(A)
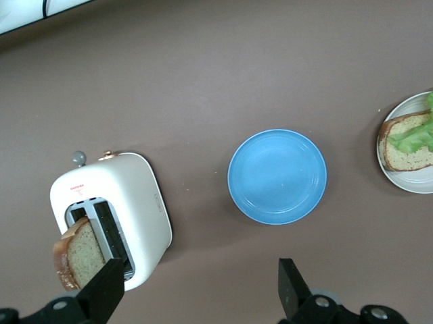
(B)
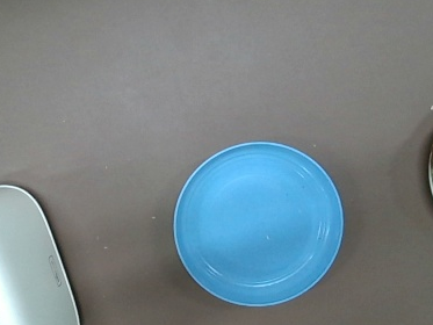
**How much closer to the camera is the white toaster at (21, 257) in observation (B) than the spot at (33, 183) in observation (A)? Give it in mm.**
157mm

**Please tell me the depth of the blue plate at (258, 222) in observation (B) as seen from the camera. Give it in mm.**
554mm

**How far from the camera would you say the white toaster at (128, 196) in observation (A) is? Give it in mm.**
430mm

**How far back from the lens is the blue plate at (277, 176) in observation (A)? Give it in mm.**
548mm

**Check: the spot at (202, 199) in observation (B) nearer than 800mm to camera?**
yes

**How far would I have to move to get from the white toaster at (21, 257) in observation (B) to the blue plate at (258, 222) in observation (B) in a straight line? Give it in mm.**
277mm

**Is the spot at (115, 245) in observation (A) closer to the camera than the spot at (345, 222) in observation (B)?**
yes

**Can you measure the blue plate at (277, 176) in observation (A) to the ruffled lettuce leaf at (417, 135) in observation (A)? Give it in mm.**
267mm

